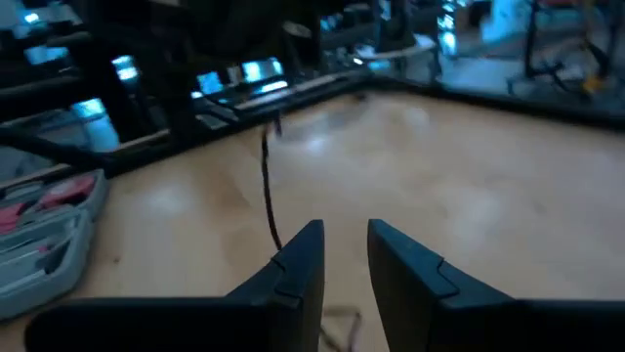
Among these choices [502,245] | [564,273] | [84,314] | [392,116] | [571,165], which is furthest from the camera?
[392,116]

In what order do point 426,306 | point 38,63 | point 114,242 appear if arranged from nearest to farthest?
point 426,306, point 114,242, point 38,63

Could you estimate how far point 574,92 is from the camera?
213.2cm

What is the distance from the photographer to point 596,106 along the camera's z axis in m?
0.35

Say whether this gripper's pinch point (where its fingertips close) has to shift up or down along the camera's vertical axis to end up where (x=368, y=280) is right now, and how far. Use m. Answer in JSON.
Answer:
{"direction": "down", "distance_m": 0.053}

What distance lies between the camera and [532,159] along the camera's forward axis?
0.31 metres

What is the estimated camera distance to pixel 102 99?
31.52 inches

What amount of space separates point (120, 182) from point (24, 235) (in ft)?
0.48

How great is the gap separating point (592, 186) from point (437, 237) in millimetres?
140

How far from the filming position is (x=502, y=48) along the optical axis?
12.036 ft

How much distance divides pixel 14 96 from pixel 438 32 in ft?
9.87

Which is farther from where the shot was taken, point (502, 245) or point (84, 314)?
point (502, 245)

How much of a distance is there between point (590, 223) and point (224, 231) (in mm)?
297

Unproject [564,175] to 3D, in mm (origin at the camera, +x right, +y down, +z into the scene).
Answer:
(220, -2, 279)

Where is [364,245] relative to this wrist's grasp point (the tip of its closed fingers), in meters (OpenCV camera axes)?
(0.028, 0.035, 0.142)

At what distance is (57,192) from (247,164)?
244 mm

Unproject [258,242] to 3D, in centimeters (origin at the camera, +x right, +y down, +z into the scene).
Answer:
(-5.1, 5.8, 28.1)

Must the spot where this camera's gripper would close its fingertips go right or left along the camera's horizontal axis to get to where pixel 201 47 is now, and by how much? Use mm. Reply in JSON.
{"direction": "left", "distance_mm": 87}

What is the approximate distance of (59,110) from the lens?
0.79 meters

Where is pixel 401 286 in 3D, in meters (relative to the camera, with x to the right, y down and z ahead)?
(0.020, 0.026, 0.075)

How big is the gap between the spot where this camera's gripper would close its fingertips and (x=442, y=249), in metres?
0.15

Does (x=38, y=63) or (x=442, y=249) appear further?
(x=38, y=63)

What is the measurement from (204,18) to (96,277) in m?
0.24

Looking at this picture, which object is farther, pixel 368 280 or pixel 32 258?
pixel 32 258

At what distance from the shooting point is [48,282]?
25.4 cm

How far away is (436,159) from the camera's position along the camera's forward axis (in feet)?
1.13

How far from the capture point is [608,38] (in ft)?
7.78
